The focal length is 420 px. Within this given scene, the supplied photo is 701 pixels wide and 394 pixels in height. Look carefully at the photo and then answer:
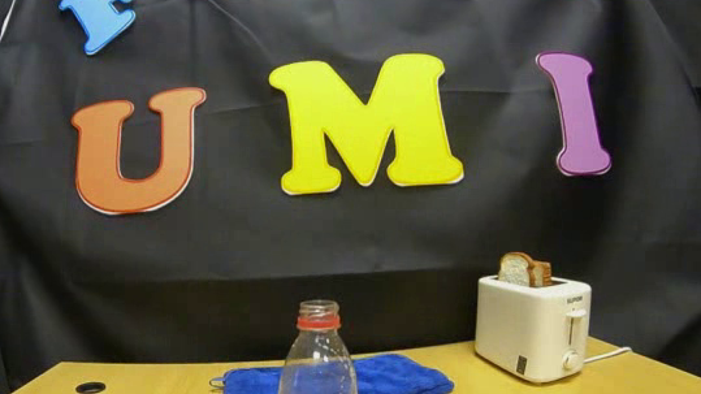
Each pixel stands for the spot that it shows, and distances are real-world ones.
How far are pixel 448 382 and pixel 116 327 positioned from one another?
613 mm

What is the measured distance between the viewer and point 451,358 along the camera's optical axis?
2.176 feet

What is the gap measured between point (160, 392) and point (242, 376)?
13.5 centimetres

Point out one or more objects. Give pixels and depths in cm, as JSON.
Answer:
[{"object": "bread slice", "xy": [520, 265], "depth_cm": 64.1}, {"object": "folded towel", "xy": [385, 380], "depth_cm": 52.3}, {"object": "toaster", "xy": [531, 325], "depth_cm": 54.2}]

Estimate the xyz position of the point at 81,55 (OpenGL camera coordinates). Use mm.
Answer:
(-590, 417, -783)

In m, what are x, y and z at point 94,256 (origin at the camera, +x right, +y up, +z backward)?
(-0.482, -0.116, -0.671)

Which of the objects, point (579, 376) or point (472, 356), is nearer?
point (579, 376)

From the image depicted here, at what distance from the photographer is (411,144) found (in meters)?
0.752

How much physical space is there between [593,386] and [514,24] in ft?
2.716

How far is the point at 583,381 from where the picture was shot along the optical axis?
51.1 cm

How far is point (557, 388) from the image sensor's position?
500 mm

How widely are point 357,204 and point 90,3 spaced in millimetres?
882

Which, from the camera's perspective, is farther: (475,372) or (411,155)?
(411,155)

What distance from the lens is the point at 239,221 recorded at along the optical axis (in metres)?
0.710

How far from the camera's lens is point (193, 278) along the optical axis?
2.234ft

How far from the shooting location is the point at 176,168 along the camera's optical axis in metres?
0.729

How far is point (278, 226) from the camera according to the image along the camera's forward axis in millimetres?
711
